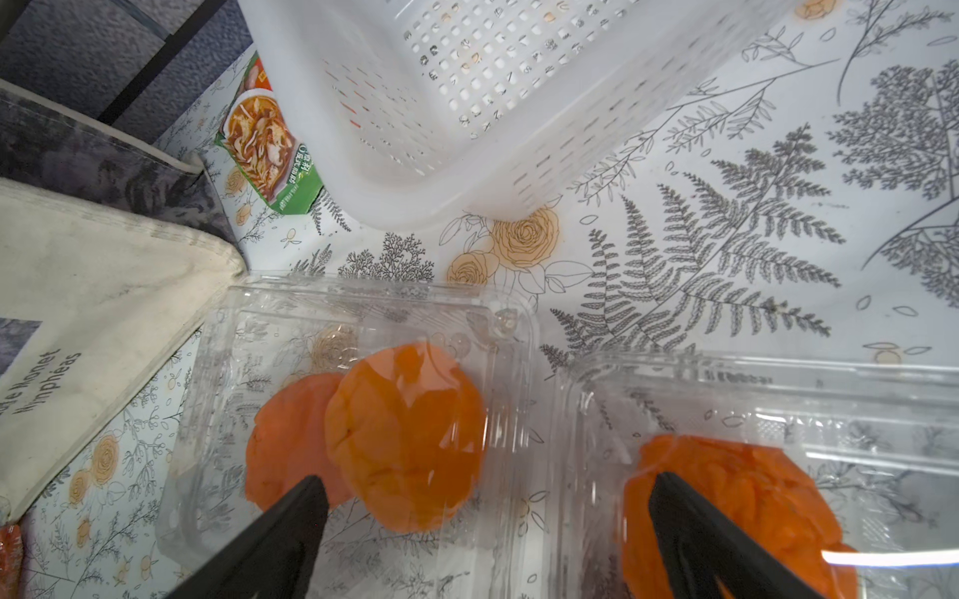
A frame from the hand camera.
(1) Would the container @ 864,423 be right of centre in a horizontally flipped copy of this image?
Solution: No
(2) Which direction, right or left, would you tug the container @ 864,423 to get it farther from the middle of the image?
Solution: Right
